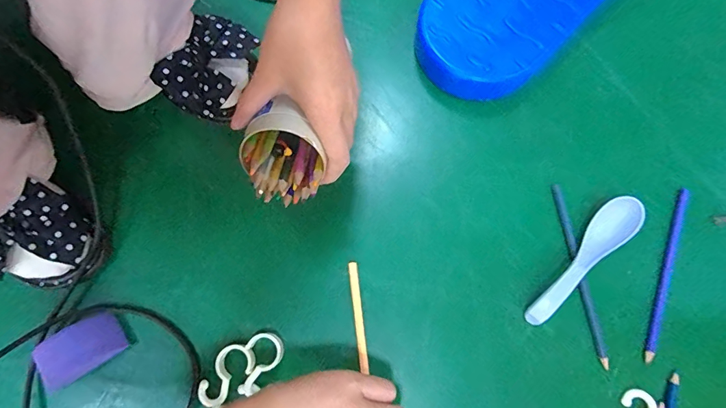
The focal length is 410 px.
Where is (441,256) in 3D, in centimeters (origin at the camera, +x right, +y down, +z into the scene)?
(7.6, 5.1, 39.7)

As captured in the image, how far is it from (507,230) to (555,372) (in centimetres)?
13.3

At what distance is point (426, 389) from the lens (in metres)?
0.364

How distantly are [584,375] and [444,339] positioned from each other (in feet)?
0.420

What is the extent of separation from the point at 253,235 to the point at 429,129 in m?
0.210

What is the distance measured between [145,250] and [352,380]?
0.237 meters

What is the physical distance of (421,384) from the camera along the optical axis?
0.365m

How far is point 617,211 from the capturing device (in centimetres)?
38.2

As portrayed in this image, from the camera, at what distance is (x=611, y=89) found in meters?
0.440

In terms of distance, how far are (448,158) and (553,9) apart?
0.180m

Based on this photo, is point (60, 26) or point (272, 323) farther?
point (272, 323)

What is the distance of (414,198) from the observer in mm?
412

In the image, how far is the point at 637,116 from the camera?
433 millimetres

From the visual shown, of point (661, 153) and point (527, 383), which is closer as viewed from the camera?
point (527, 383)

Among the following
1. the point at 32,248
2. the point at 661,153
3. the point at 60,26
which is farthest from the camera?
the point at 661,153

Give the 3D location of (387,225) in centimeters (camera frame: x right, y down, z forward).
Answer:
(2.4, 2.1, 40.5)

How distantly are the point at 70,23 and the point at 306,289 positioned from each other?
0.892ft

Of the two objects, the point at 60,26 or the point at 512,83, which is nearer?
the point at 60,26

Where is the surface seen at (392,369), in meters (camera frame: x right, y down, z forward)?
(0.027, 0.148, 0.367)

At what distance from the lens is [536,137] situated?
0.426 m

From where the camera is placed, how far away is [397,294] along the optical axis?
385 mm

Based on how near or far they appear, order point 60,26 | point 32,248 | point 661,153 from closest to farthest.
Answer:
point 60,26 → point 32,248 → point 661,153

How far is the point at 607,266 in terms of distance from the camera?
0.388 m
